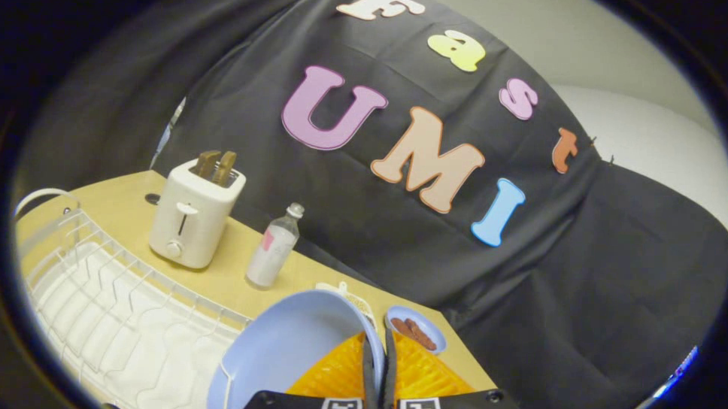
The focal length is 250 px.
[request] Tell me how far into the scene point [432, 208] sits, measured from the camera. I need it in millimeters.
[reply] roughly 884mm
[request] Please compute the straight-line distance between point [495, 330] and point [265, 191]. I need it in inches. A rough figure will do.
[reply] roughly 49in
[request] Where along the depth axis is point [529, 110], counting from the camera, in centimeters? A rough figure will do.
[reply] roughly 90cm
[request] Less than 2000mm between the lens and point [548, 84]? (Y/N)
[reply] Y
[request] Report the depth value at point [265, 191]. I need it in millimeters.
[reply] roughly 807mm
